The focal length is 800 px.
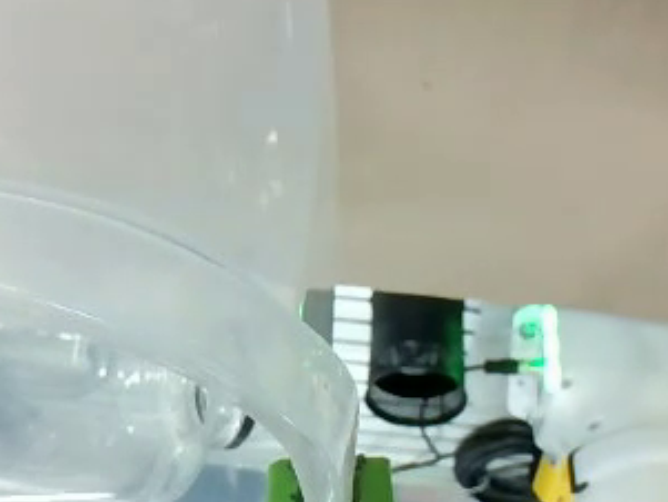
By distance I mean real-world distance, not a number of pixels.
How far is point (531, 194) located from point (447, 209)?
1.70 inches

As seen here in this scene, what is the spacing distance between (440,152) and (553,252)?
3.61 inches

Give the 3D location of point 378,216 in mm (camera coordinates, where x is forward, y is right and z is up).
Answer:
(408, 23, 18)

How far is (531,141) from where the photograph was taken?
1.198ft

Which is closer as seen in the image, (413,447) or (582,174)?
(582,174)

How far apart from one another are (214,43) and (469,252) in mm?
183

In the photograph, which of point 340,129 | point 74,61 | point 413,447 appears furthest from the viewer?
point 413,447

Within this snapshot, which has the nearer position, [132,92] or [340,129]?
[132,92]

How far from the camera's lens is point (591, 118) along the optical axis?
0.352m

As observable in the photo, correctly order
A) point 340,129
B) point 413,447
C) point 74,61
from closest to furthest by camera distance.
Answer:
point 74,61 < point 340,129 < point 413,447

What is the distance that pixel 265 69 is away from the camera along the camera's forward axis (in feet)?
1.040

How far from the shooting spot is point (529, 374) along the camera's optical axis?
2.092ft

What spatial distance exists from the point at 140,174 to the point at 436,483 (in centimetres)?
66.1

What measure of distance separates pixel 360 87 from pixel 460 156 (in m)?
0.060

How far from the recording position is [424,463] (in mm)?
857

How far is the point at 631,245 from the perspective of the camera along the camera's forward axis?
40.7 cm

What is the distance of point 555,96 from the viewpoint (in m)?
0.345

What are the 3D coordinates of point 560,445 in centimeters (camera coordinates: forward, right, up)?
(56.4, 16.8, -14.1)

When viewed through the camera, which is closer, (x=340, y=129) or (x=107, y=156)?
(x=107, y=156)

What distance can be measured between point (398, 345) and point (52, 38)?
39.1 cm

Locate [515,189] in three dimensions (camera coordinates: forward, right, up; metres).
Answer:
(0.387, 0.089, 0.031)

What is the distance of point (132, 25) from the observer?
30.3 centimetres

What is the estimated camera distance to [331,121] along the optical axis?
1.183 ft
